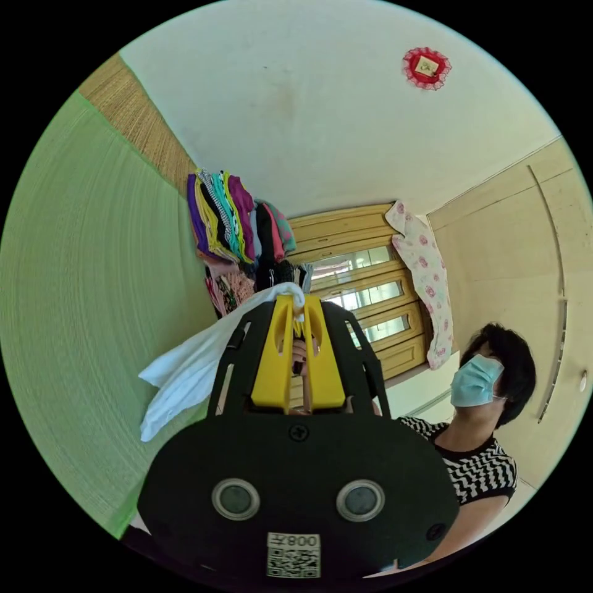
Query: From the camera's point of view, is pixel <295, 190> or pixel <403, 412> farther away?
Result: pixel <403, 412>
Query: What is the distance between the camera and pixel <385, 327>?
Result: approximately 2.07 metres
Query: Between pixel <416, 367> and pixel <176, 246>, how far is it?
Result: approximately 2.89 metres
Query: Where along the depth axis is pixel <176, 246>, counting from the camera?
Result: approximately 0.58 metres
